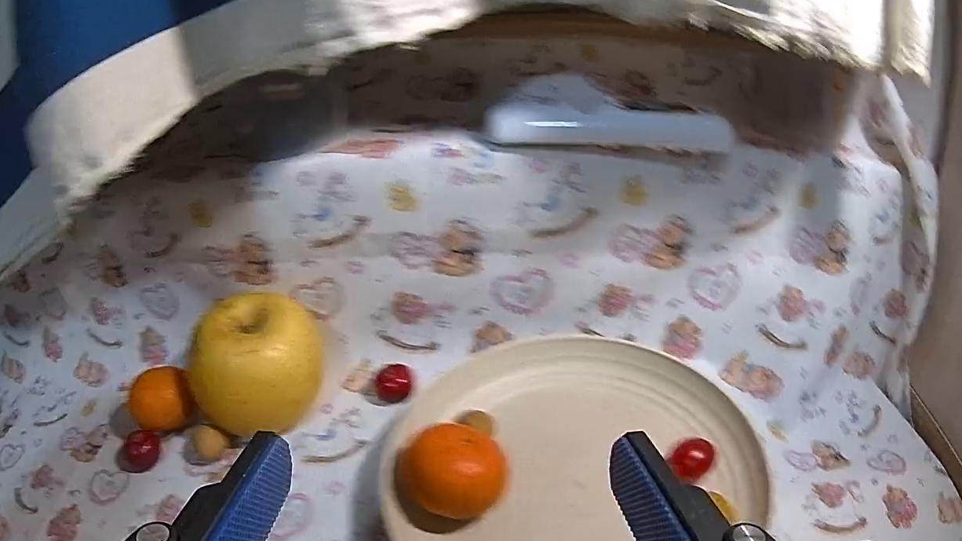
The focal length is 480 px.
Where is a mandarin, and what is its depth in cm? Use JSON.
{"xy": [453, 469], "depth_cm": 20.1}
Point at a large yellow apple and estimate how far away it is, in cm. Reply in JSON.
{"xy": [256, 349], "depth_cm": 24.7}
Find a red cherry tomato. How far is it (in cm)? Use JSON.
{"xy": [693, 455], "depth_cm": 21.5}
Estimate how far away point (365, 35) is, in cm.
17.2
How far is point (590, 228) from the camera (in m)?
0.272
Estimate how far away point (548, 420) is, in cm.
26.5
